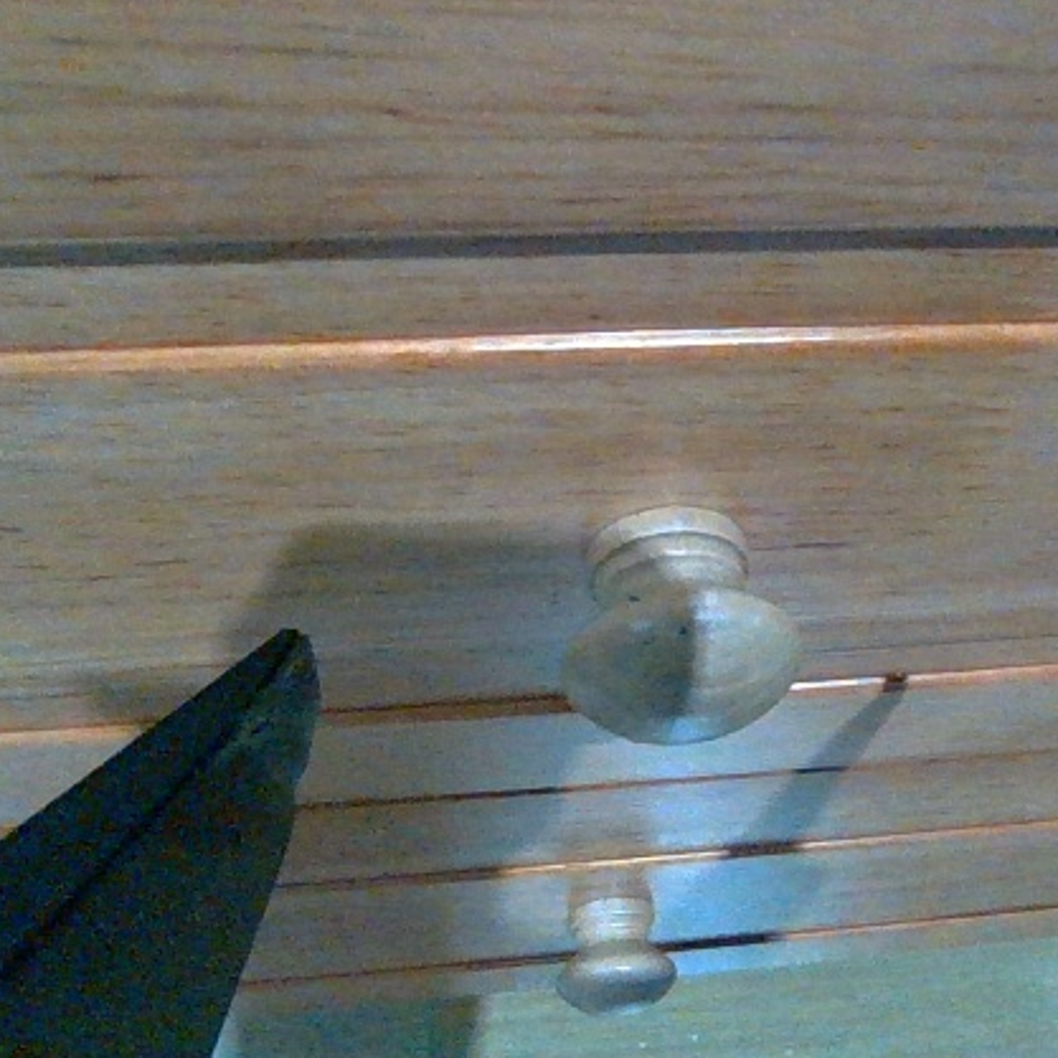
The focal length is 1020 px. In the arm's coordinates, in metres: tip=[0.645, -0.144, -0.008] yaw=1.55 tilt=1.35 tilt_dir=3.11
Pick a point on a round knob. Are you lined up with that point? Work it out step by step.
Round knob: at (686, 653)
Going straight down, the gripper lands at: (714, 676)
Error right in the image ~ -0.004 m
Error up in the image ~ -0.003 m
Image right, in the arm's axes = (cos(yaw), sin(yaw)) = (cos(1.55), sin(1.55)) = (0.021, 1.000)
Image up, in the arm's axes = (-sin(yaw), cos(yaw)) = (-1.000, 0.021)
Move = error right * image right + error up * image up = -0.004 * (0.021, 1.000) + (-0.003) * (-1.000, 0.021) = (0.003, -0.004) m
Goal = tip + move = (0.645, -0.144) + (0.003, -0.004) = (0.648, -0.148) m
Length of the move = sqrt(0.003**2 + (-0.004)**2) = 0.005 m
Lined up (within 0.02 m)? 0.005 < 0.02, so yes
